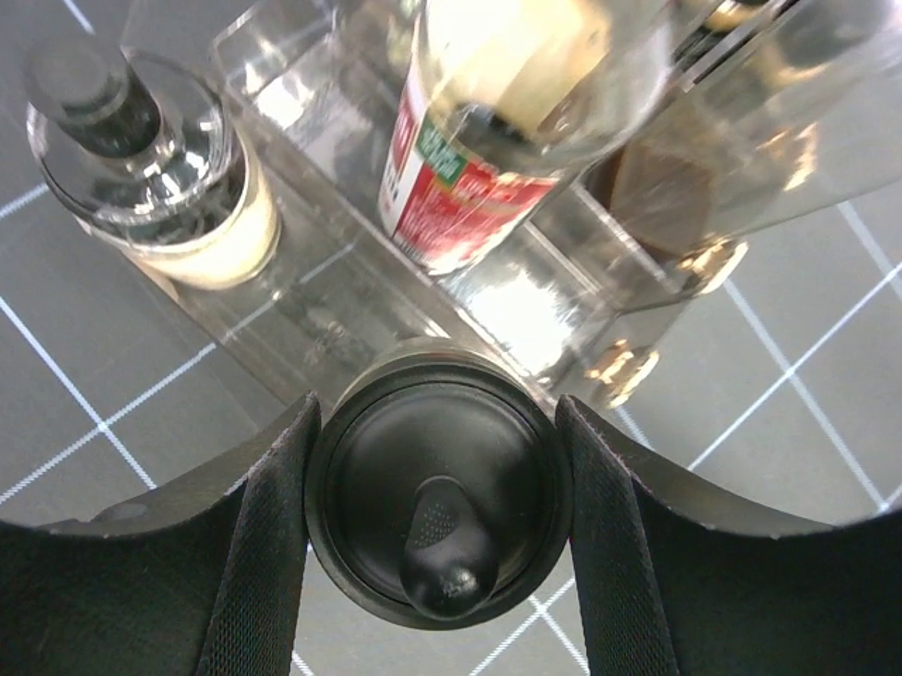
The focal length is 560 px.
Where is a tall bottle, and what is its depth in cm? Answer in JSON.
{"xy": [138, 148], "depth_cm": 15.6}
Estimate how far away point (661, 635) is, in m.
0.077
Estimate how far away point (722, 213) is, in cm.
27.1
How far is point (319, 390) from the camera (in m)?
0.281
